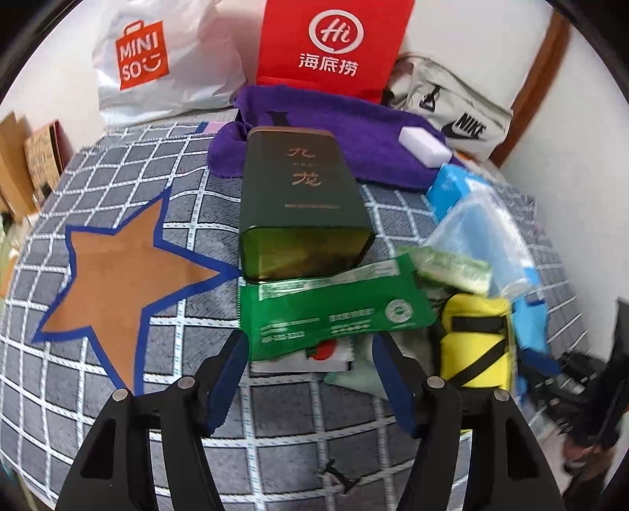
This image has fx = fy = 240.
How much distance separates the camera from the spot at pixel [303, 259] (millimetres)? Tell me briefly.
152mm, roughly.

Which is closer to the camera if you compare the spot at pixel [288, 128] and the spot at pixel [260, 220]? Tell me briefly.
The spot at pixel [260, 220], by the look of it.

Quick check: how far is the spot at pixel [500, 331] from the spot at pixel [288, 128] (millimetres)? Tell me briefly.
About 234mm, straight-line.

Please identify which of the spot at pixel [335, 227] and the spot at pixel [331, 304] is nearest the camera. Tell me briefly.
The spot at pixel [335, 227] is closer.

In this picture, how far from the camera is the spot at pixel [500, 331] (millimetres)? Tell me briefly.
It's 133mm away.

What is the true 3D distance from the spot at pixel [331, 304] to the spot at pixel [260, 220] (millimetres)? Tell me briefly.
67mm or so.

